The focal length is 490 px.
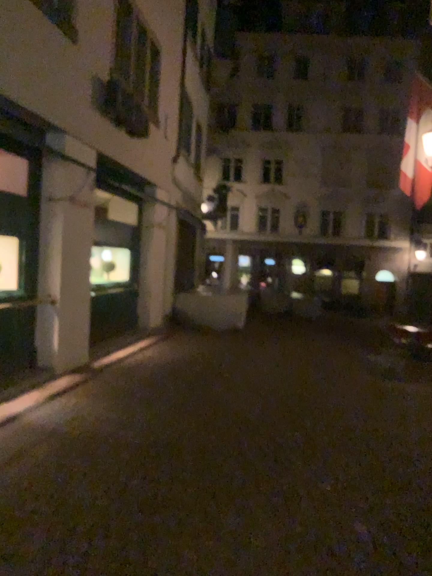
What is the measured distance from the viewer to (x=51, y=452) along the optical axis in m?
3.91

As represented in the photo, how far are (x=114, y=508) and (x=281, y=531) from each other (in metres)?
1.07

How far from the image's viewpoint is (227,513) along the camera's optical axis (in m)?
3.18

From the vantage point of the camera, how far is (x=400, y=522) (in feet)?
10.7

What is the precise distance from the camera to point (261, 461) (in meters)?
4.05

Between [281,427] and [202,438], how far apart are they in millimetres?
883

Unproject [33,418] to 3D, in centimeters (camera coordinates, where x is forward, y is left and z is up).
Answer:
(459, 171, -129)

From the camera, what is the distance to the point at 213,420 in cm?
497

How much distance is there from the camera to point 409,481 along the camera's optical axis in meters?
3.93

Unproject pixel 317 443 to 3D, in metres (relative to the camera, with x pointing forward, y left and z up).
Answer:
(4.56, -0.96, -1.51)

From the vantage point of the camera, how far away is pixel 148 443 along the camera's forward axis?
4277 millimetres

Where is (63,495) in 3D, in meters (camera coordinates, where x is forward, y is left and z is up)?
(3.26, 1.02, -1.43)

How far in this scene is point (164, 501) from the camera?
3.27 metres

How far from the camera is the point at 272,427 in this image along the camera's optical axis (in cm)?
486
